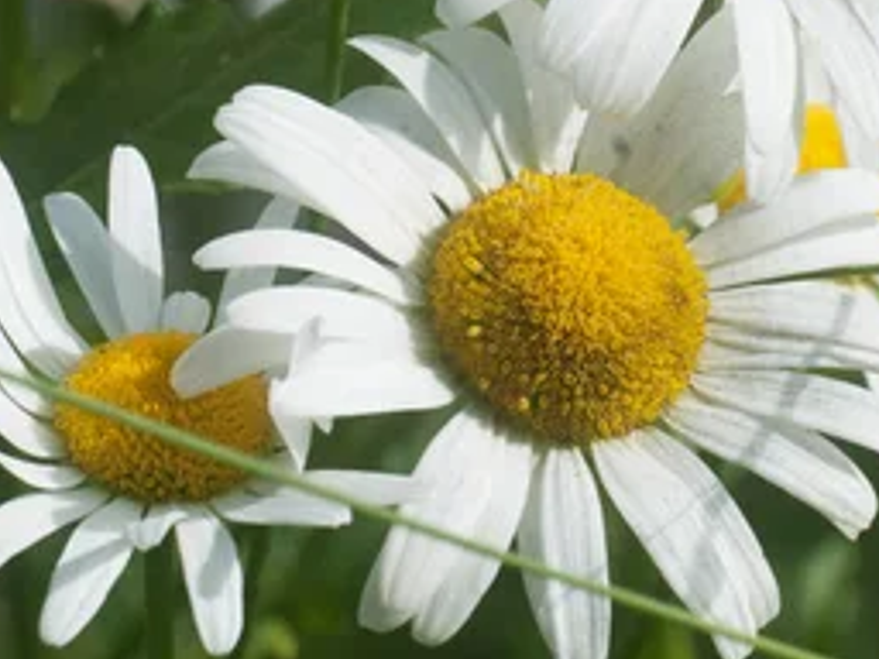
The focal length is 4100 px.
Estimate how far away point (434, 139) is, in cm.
25.9
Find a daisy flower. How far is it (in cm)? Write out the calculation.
Position in the image: (561, 324)
Edge pixels: (211, 152), (870, 489)
Apparent size = √((870 − 211)² + (489 − 152)²) = 740 px
Real size ≈ 4.6 cm
Depth = focal length × real size / apparent size = 4100 × 4.6 / 740 = 25.5 cm
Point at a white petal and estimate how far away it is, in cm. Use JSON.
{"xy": [571, 550], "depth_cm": 24.5}
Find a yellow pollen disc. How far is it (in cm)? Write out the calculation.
Position in the image: (568, 307)
Edge pixels: (454, 221), (681, 389)
Apparent size = √((681 − 454)² + (389 − 221)²) = 282 px
Real size ≈ 1.7 cm
Depth = focal length × real size / apparent size = 4100 × 1.7 / 282 = 24.7 cm
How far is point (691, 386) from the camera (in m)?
0.256
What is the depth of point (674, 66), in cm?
26.0
